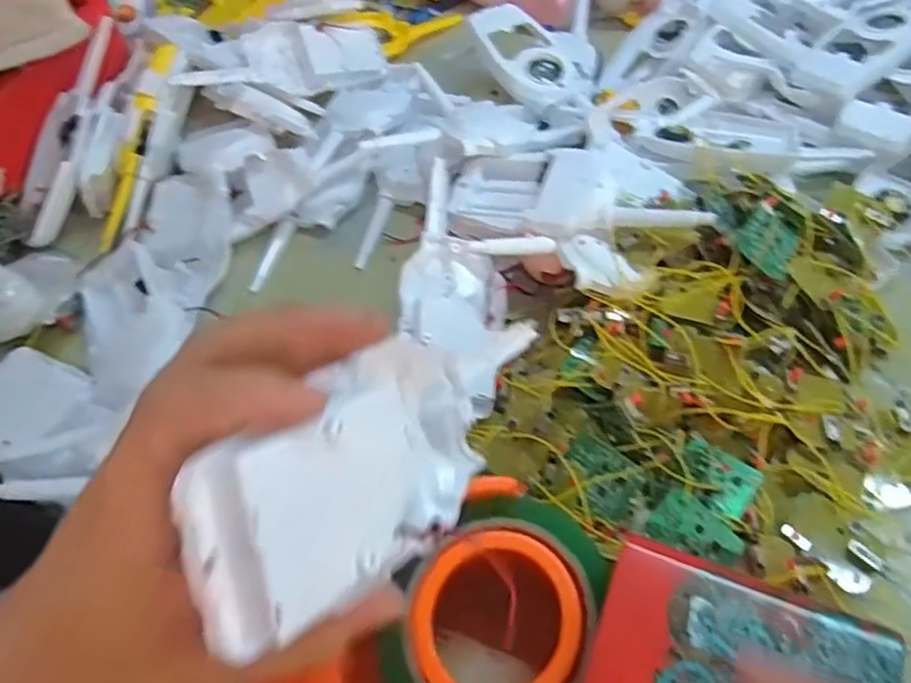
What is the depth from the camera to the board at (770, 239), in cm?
41.2
